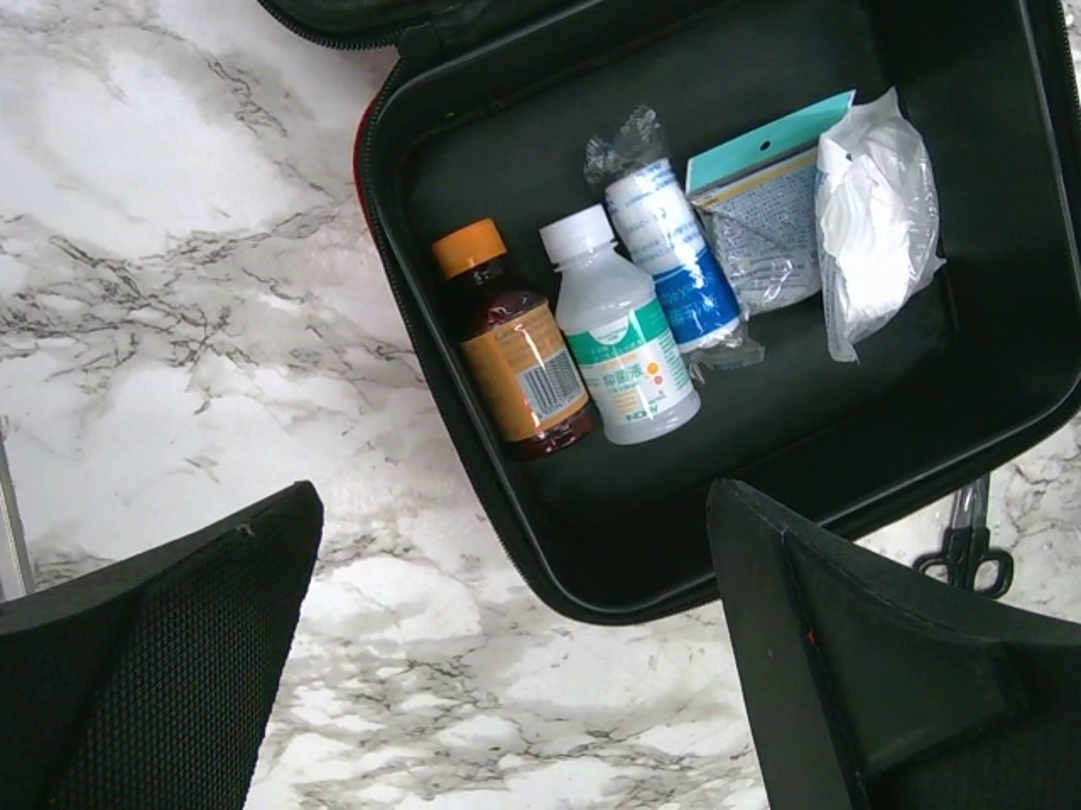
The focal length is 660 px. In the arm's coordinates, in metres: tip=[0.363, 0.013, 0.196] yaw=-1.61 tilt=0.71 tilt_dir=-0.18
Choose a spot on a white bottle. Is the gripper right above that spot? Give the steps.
White bottle: at (610, 316)
Spot straight below the gripper: (489, 403)
Error right in the picture ~ 0.051 m
Error up in the picture ~ 0.036 m
Picture right, in the arm's axes = (cos(yaw), sin(yaw)) = (cos(-1.61), sin(-1.61)) = (-0.039, -0.999)
Picture up, in the arm's axes = (-sin(yaw), cos(yaw)) = (0.999, -0.039)
Move = error right * picture right + error up * picture up = 0.051 * (-0.039, -0.999) + 0.036 * (0.999, -0.039) = (0.034, -0.052) m
Target = tip + move = (0.363, 0.013) + (0.034, -0.052) = (0.397, -0.039) m
Length of the move = sqrt(0.034**2 + (-0.052)**2) = 0.062 m
Lined up (within 0.02 m)? 0.062 >= 0.02, so no
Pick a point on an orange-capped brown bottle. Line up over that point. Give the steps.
Orange-capped brown bottle: at (516, 353)
Spot straight below the gripper: (489, 403)
Error right in the picture ~ 0.011 m
Error up in the picture ~ 0.021 m
Picture right, in the arm's axes = (cos(yaw), sin(yaw)) = (cos(-1.61), sin(-1.61)) = (-0.039, -0.999)
Picture up, in the arm's axes = (-sin(yaw), cos(yaw)) = (0.999, -0.039)
Move = error right * picture right + error up * picture up = 0.011 * (-0.039, -0.999) + 0.021 * (0.999, -0.039) = (0.021, -0.012) m
Target = tip + move = (0.363, 0.013) + (0.021, -0.012) = (0.384, 0.001) m
Length of the move = sqrt(0.021**2 + (-0.012)**2) = 0.024 m
Lined up to begin with (within 0.02 m)? 0.024 >= 0.02, so no
